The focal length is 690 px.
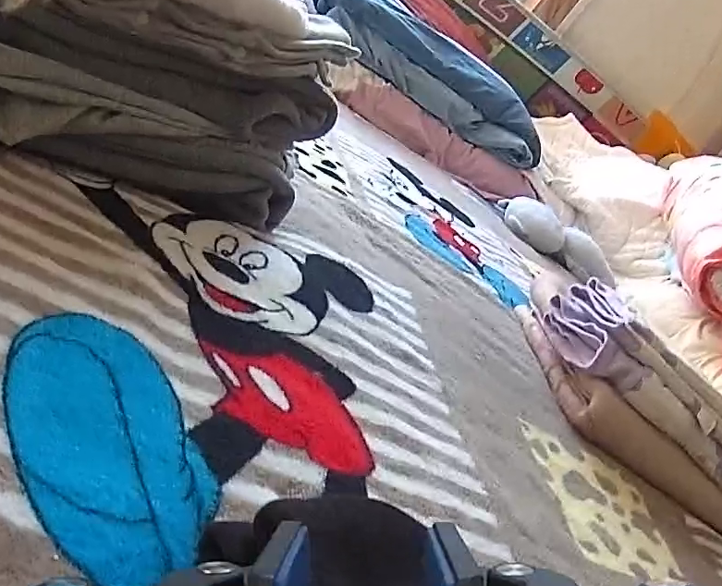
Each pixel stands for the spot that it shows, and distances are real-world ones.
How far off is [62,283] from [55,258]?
0.070ft

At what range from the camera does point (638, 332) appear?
534mm

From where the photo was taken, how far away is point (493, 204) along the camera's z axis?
127.4cm

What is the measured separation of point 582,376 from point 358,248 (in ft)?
0.694

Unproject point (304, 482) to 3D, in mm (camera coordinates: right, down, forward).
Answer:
(-22, 74, 265)

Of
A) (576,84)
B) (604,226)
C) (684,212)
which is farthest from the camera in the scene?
(576,84)

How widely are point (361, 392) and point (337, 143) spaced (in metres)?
0.555

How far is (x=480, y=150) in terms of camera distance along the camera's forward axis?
1.326 meters

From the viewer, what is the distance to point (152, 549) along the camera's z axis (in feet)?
0.626

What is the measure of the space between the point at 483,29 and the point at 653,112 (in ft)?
2.014

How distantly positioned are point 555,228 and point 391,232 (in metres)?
0.611

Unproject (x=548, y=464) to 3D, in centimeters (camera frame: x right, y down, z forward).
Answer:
(12.9, 11.5, 45.0)

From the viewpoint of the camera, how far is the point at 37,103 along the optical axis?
1.074ft

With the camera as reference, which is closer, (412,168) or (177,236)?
(177,236)

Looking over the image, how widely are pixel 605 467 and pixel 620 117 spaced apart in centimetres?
157.7

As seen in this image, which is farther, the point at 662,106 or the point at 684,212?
the point at 662,106

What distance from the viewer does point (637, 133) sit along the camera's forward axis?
6.136 ft

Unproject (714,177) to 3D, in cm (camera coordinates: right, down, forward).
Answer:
(69.3, -24.5, 122.9)

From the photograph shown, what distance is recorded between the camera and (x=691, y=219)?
44.84 inches

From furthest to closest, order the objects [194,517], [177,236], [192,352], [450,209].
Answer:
1. [450,209]
2. [177,236]
3. [192,352]
4. [194,517]

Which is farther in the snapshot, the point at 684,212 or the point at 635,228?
the point at 635,228

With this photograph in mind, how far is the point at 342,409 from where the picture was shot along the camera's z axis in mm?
331

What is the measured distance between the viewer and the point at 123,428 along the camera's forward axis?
0.227 m
